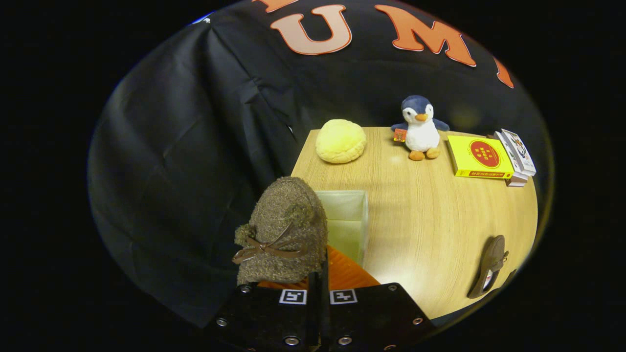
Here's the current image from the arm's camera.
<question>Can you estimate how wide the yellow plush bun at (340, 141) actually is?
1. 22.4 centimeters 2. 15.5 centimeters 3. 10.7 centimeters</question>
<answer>2. 15.5 centimeters</answer>
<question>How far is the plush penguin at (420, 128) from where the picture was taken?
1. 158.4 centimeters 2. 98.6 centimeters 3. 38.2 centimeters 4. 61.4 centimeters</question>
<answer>3. 38.2 centimeters</answer>
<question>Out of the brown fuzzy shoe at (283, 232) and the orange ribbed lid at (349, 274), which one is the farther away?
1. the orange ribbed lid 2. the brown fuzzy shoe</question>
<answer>2. the brown fuzzy shoe</answer>
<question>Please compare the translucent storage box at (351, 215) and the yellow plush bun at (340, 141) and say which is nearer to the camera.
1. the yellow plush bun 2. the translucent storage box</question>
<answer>2. the translucent storage box</answer>
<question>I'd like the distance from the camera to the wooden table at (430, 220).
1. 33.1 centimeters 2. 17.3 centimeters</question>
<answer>1. 33.1 centimeters</answer>
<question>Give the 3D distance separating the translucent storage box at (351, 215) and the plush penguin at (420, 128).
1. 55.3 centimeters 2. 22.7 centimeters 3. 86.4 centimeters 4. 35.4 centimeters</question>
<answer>4. 35.4 centimeters</answer>
